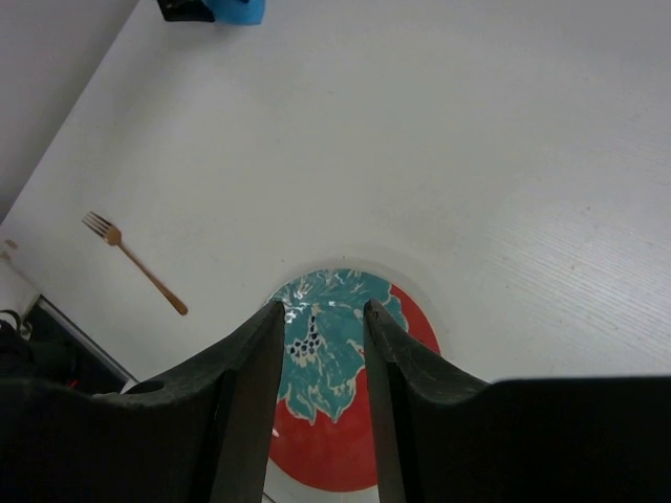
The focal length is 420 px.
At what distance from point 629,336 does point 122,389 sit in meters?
0.54

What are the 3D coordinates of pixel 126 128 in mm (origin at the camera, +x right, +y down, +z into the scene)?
(-309, -185, 601)

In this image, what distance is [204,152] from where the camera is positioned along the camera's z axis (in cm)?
54.5

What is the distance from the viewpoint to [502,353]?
1.257 ft

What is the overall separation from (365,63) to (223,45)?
8.67 inches

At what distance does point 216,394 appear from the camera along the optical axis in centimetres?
7.3

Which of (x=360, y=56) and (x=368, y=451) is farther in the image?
(x=360, y=56)

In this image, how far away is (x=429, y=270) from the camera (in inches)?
16.54

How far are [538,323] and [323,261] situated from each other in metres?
0.22

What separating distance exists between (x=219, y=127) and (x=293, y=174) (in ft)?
0.45

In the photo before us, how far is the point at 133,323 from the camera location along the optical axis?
521 mm

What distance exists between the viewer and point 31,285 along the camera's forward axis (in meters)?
0.59

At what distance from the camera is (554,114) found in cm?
41.4

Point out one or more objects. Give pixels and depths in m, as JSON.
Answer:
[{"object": "plate", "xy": [326, 419], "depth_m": 0.411}]

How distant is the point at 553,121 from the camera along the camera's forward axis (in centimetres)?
41.3

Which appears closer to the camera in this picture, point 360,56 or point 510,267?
point 510,267

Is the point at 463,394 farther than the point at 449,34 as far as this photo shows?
No

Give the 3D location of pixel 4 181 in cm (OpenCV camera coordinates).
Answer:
(-52.6, -11.5, 64.7)
